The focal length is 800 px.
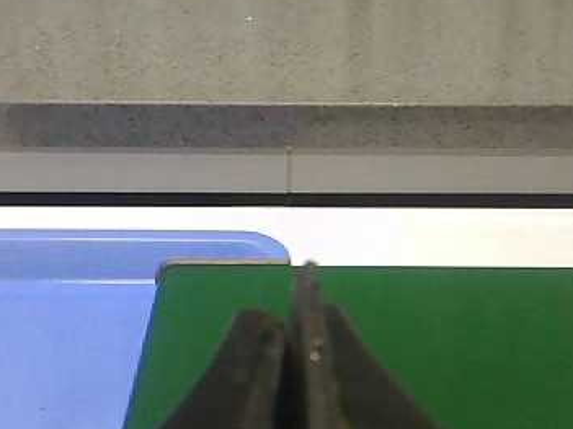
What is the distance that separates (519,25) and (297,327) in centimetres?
69.7

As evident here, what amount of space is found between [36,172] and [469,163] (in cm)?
33.8

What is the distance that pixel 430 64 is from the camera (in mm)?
661

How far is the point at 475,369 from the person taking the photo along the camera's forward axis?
0.40 meters

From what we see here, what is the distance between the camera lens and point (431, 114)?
0.60 m

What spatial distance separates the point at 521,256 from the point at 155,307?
291 millimetres

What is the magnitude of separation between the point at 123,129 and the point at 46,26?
18.2cm

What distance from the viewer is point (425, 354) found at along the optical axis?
411 millimetres

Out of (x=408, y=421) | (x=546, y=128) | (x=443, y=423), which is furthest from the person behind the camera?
(x=546, y=128)

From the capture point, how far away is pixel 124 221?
2.061 ft

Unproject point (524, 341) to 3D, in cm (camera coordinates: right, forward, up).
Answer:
(12.2, 41.9, -6.5)

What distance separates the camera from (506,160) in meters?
0.62

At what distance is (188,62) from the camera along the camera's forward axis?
658 millimetres

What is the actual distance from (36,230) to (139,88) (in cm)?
13.5

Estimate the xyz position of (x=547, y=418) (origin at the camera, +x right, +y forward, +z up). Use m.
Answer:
(0.120, 0.377, -0.094)

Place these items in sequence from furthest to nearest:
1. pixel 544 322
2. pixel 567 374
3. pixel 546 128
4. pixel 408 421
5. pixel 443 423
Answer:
pixel 546 128
pixel 544 322
pixel 567 374
pixel 443 423
pixel 408 421

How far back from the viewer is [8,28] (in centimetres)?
71.7

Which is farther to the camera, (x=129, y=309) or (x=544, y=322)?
(x=129, y=309)

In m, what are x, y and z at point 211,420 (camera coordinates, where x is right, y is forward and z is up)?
(-0.007, 0.081, -0.020)

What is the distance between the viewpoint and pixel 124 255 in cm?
55.6

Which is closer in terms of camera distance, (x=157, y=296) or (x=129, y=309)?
(x=157, y=296)

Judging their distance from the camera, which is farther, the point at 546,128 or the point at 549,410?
the point at 546,128

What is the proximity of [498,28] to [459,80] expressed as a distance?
130mm
